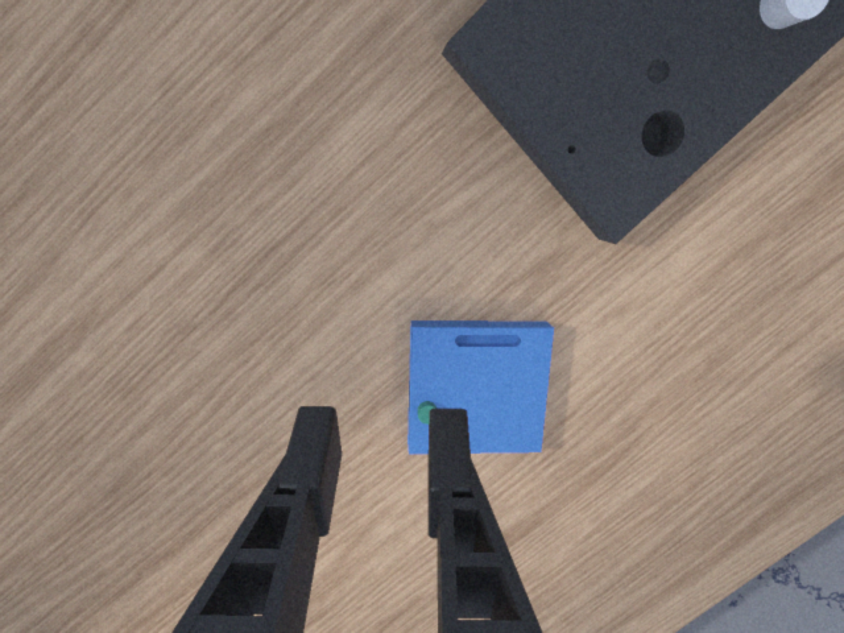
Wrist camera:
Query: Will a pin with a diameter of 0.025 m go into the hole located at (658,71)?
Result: no
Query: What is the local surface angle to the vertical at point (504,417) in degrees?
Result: 90
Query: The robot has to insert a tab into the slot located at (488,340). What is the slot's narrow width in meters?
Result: 0.009
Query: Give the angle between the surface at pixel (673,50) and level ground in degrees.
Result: 0
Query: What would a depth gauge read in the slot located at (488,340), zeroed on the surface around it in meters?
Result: 0.007
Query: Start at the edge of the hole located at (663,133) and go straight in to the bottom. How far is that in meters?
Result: 0.027
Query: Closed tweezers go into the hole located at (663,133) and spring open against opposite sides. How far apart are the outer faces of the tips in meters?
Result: 0.027
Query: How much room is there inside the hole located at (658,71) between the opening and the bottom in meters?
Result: 0.004
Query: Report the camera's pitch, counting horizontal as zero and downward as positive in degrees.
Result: 74
